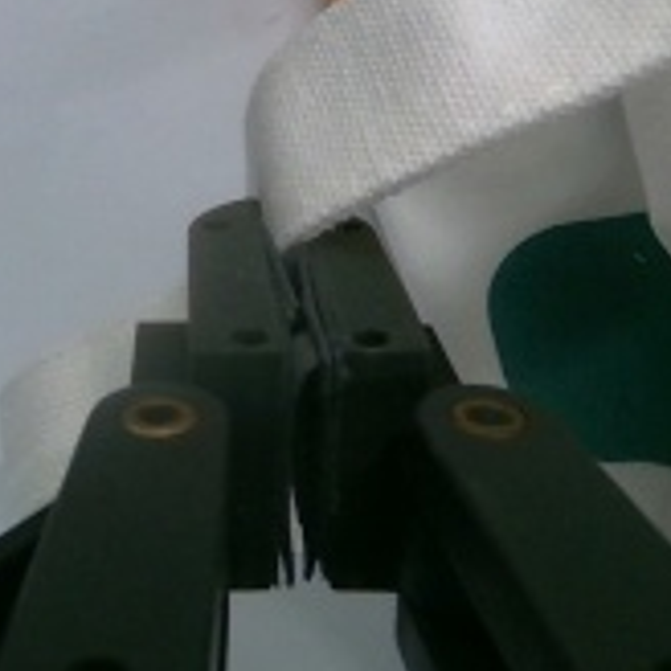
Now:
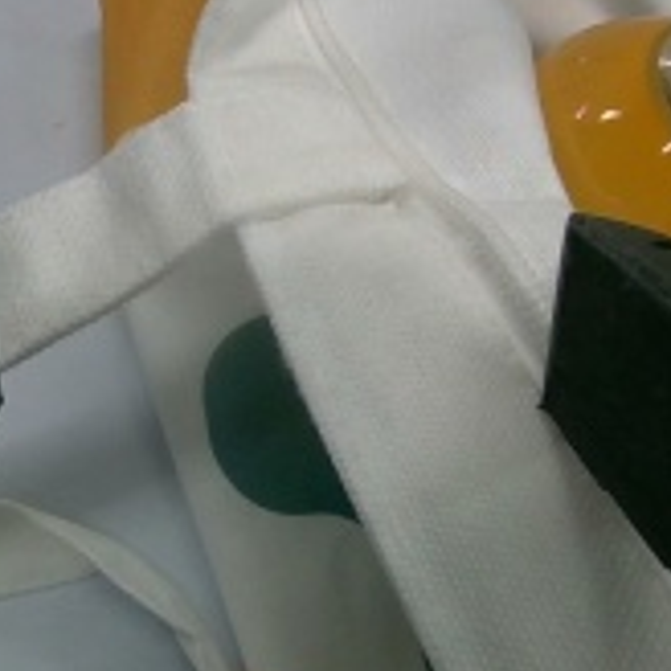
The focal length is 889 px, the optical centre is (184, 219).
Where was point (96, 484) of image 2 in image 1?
hidden
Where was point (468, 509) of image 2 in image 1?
out of view
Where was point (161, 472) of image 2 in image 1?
hidden
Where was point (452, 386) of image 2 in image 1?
out of view
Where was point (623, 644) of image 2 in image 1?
out of view
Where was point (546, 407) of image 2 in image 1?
out of view
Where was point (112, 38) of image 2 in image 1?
out of view
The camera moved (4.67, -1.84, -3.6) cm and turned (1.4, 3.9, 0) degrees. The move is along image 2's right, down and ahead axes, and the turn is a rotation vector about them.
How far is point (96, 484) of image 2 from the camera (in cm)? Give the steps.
In image 1: hidden, so can't triangulate
Depth by eye ≈ 22.3 cm
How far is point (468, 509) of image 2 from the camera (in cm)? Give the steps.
In image 1: out of view, so can't triangulate
Depth by eye ≈ 8.8 cm
